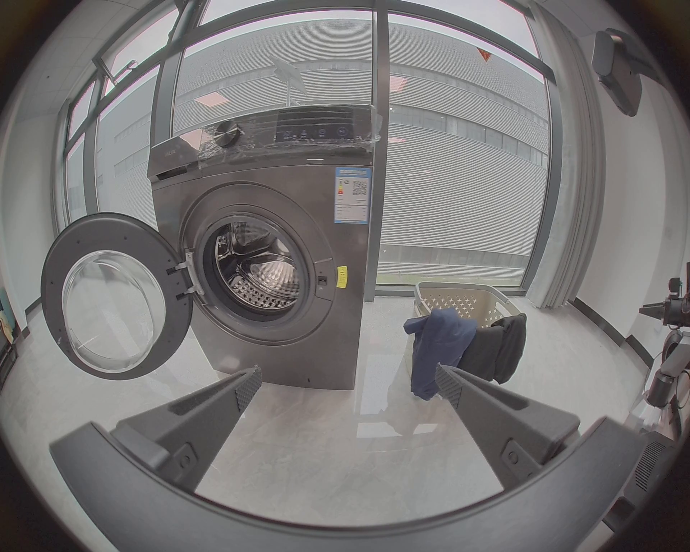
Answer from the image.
From the camera's viewpoint, the farther of point (x=436, y=286) and point (x=321, y=184) is point (x=436, y=286).
Relative to point (x=335, y=377), point (x=430, y=179) is further back by 438 mm.
From the viewpoint of this photo, point (x=303, y=208) is 360 mm away.
The real-world distance between point (x=436, y=286) and point (x=251, y=139) is approximately 752 mm.
Taking depth into account, point (x=335, y=377) and point (x=303, y=208) are 530 mm apart.
The distance from point (x=202, y=177) to point (x=321, y=184) is 282 mm.
The depth at point (x=202, y=177) is 328 mm.
Along the camera's viewing axis, point (x=251, y=139) is 293 mm out.
